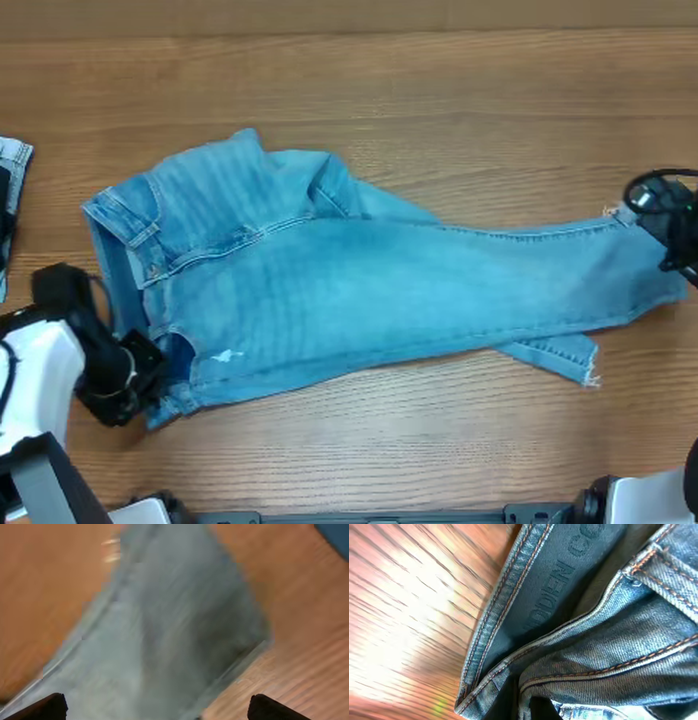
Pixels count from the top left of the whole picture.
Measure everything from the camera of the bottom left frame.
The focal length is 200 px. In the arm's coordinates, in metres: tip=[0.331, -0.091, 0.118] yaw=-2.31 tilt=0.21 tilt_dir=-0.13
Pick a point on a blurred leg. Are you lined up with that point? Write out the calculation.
Blurred leg: at (165, 645)
Where the gripper would land: (171, 634)
Gap right in the picture ≈ -0.007 m
Gap up in the picture ≈ -0.013 m
Picture right, in the arm's axes = (cos(yaw), sin(yaw)) = (cos(-2.31), sin(-2.31)) = (-0.674, -0.739)
Picture up, in the arm's axes = (-sin(yaw), cos(yaw)) = (0.739, -0.674)
Move = gap right × picture right + gap up × picture up = -0.007 × (-0.674, -0.739) + (-0.013) × (0.739, -0.674) = (-0.005, 0.014) m
Goal = tip + move = (0.331, -0.091) + (-0.005, 0.014) = (0.326, -0.077) m
Distance to move = √((-0.005)² + 0.014²) = 0.015 m
Lined up (within 0.02 m)? 0.015 < 0.02, so yes
